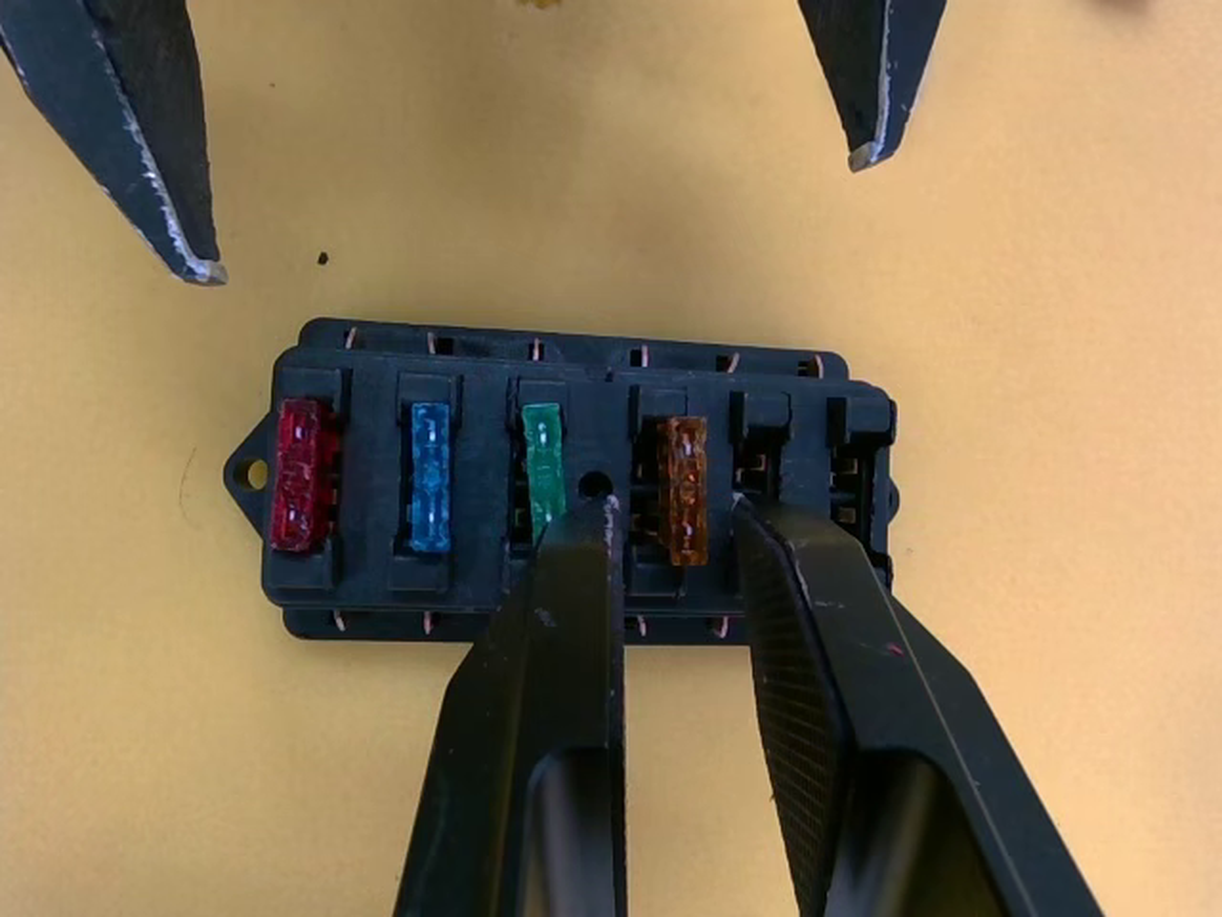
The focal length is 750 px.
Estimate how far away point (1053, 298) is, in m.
0.148
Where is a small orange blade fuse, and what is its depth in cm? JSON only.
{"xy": [680, 434], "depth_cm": 10.8}
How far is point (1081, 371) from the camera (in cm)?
14.8
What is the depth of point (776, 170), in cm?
13.9
